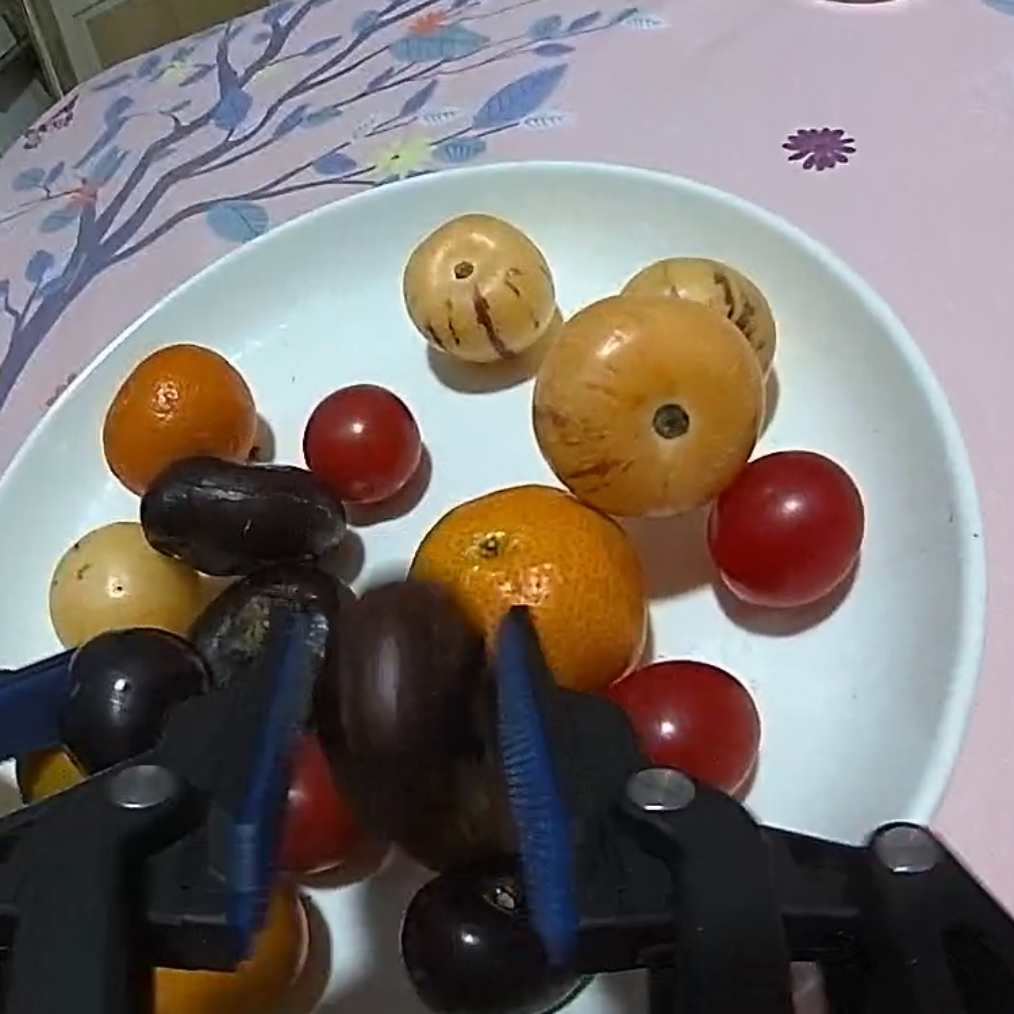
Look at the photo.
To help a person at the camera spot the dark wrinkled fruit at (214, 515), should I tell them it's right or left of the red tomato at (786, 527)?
Left
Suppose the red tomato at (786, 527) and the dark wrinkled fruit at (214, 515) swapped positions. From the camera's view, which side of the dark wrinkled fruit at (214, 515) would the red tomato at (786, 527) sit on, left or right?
Left
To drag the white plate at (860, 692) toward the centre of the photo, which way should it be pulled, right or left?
Left
